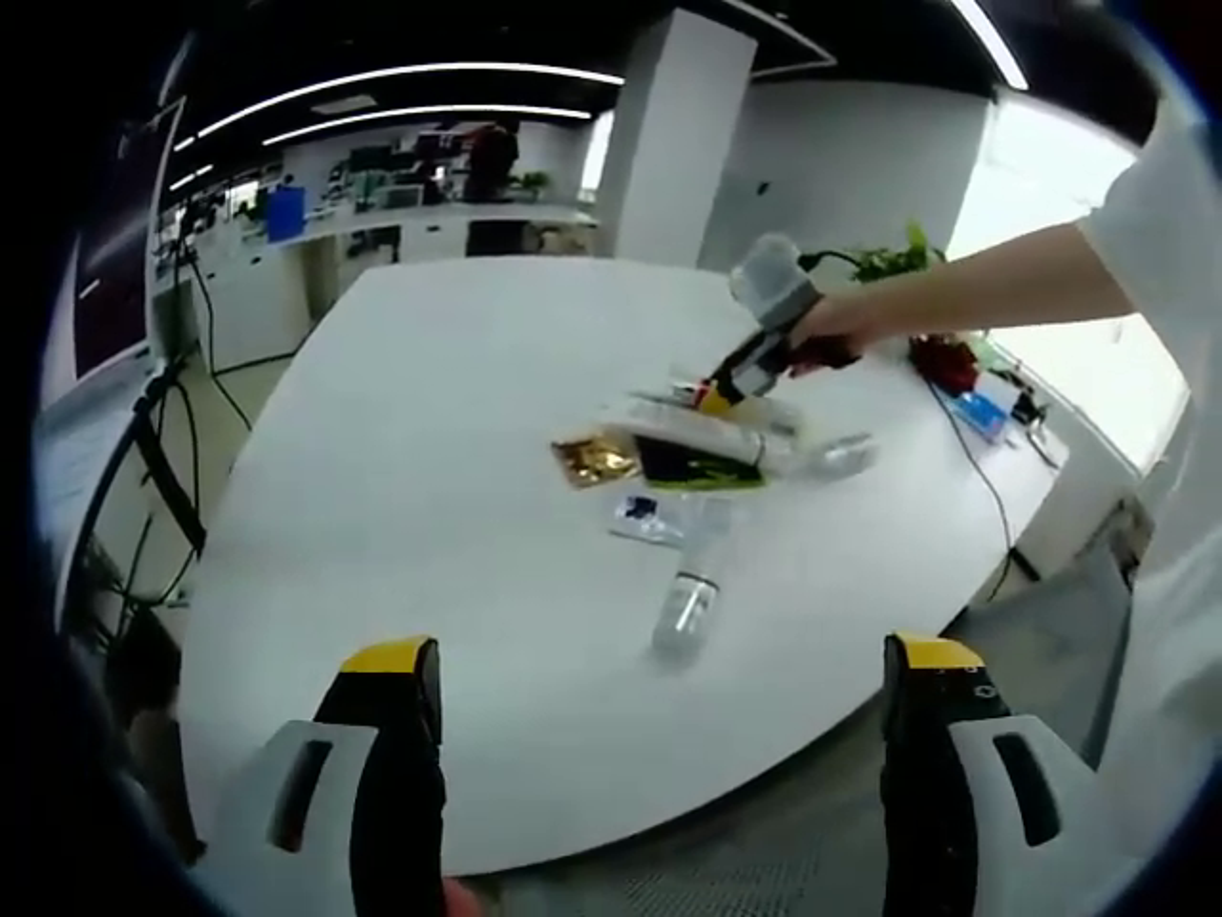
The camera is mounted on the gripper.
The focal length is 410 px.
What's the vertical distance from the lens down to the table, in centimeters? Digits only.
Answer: 22.3
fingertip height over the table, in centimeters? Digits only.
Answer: 10.7
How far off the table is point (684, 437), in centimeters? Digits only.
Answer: 2.3
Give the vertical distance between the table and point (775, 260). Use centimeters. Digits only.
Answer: 19.1
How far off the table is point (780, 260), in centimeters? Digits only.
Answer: 19.3
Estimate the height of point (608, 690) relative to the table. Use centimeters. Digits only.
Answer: 0.0
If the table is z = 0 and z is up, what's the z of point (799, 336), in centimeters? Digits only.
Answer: 13.2
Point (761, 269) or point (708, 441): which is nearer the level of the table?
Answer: point (708, 441)
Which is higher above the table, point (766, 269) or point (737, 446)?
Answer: point (766, 269)
